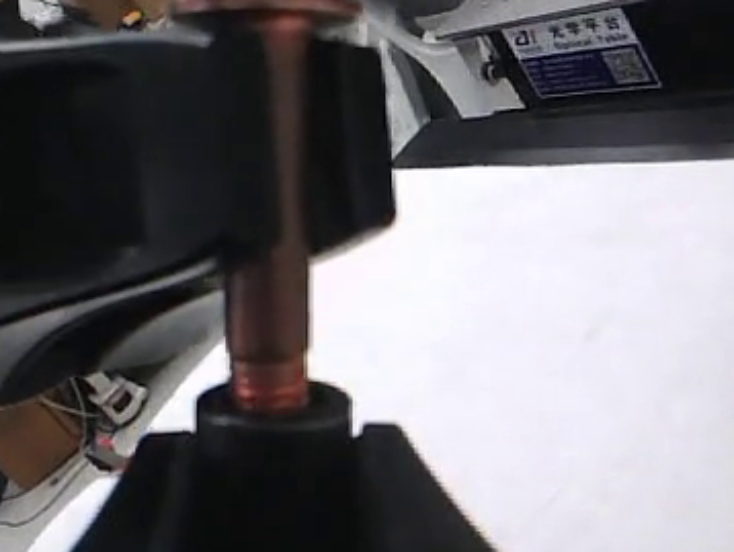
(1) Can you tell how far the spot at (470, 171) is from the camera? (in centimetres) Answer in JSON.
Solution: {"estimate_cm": 74.0}
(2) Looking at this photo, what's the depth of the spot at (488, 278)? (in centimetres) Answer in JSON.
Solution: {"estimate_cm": 62.2}
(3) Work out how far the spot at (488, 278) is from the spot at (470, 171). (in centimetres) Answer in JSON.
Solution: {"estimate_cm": 14.1}
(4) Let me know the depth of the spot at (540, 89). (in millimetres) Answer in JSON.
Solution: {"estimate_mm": 810}
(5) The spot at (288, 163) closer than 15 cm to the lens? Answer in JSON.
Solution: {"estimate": true}
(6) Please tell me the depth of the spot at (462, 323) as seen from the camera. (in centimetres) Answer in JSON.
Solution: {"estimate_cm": 60.1}
